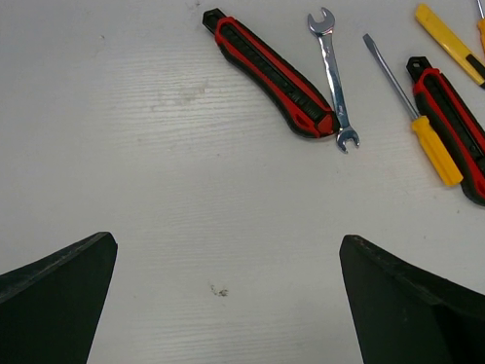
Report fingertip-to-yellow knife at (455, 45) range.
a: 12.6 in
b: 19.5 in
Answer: a
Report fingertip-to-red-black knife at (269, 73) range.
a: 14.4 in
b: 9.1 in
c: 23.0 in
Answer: b
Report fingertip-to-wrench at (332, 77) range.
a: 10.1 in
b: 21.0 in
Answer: a
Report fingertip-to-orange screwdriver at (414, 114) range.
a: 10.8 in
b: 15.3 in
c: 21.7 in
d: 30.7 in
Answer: a
